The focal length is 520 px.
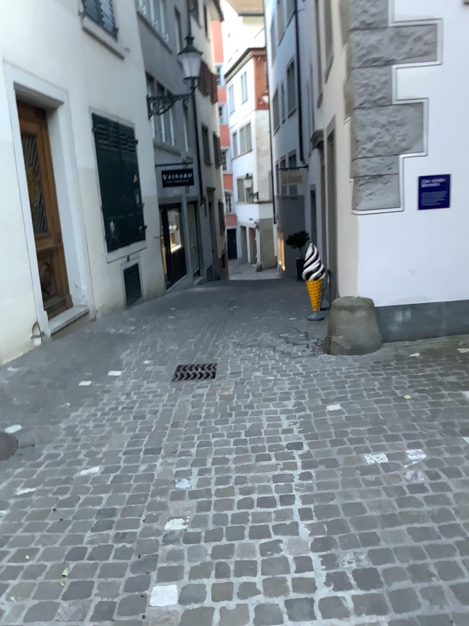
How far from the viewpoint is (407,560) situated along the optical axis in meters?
1.82

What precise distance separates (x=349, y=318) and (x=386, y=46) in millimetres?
2231

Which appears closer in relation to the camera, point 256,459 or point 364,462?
point 364,462

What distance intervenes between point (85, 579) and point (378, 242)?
140 inches

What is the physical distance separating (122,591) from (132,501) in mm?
591

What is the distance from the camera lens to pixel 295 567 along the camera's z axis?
1860 millimetres

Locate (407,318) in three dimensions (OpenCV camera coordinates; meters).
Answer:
(1.56, 0.11, 4.64)

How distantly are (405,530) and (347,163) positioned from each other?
128 inches

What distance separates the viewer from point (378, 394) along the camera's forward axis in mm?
3451

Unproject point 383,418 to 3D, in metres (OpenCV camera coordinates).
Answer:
(0.88, 0.66, 3.05)

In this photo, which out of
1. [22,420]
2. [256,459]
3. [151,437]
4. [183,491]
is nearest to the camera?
[183,491]

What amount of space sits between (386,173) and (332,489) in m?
2.99

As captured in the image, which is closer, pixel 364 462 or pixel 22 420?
pixel 364 462

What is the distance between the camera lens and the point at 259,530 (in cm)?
210

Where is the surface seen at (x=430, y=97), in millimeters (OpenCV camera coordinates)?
(1622, -1718, 4277)

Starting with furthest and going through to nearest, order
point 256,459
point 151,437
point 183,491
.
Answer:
point 151,437 → point 256,459 → point 183,491

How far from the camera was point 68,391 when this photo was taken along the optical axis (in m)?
4.09

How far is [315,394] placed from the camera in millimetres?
3592

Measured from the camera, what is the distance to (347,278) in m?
4.66

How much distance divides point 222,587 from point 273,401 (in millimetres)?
1803

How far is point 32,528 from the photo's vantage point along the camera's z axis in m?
2.25

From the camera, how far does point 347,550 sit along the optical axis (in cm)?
192
